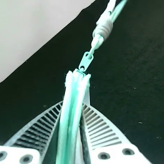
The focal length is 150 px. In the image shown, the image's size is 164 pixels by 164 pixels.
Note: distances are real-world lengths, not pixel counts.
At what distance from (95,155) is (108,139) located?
1.9cm

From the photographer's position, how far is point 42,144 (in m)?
0.089

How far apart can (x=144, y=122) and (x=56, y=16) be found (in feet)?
1.126

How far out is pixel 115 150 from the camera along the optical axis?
3.01 inches

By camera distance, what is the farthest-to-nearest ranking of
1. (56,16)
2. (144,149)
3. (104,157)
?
(56,16), (144,149), (104,157)

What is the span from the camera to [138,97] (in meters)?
0.354

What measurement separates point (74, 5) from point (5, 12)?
0.180 metres

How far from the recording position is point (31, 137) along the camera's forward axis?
0.302ft

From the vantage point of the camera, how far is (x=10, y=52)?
0.406 m

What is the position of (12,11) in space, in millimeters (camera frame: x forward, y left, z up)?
(355, 159, 161)

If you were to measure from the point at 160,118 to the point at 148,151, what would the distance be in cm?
7.3

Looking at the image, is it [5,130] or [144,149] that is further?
[5,130]

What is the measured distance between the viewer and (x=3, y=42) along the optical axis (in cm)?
38.2

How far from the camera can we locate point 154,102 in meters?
0.342

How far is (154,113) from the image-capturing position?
13.07 inches

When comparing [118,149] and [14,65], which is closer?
[118,149]

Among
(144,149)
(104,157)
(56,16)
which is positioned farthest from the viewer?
(56,16)

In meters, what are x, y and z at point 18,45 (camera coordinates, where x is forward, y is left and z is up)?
(0.408, 0.167, 0.095)

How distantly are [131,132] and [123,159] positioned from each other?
28.0 centimetres

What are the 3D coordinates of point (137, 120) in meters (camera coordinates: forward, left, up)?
(0.336, -0.121, -0.084)

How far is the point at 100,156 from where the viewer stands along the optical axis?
76 mm

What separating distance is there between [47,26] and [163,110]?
13.88 inches
